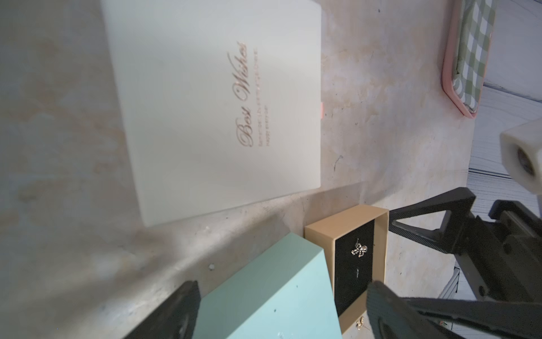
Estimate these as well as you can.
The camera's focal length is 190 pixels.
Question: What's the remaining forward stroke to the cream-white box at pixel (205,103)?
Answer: About 1.7 centimetres

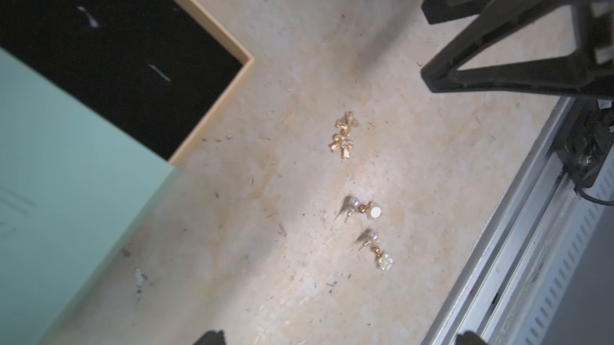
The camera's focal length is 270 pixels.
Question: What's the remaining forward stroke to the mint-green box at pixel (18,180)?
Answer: About 2.2 centimetres

